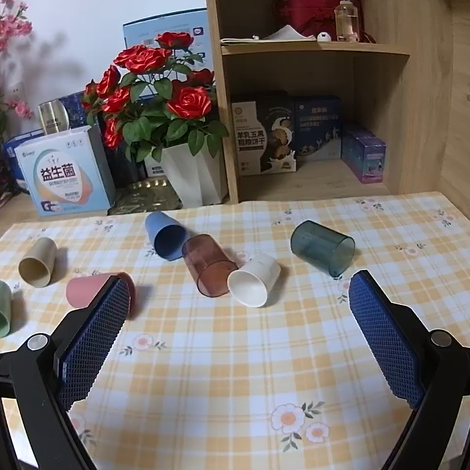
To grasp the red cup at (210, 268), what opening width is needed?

60 mm

